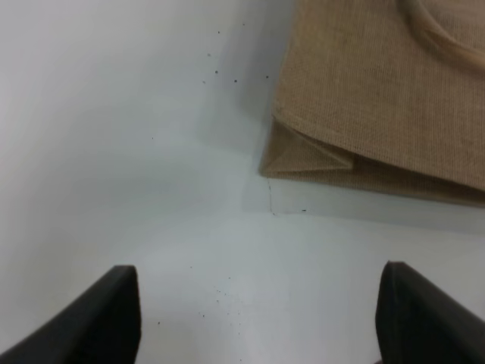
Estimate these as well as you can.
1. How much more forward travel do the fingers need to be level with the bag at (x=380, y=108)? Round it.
Around 0.29 meters
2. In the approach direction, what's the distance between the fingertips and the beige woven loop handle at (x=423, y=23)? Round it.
Around 0.36 meters
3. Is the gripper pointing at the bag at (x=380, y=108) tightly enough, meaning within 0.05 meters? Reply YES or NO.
NO
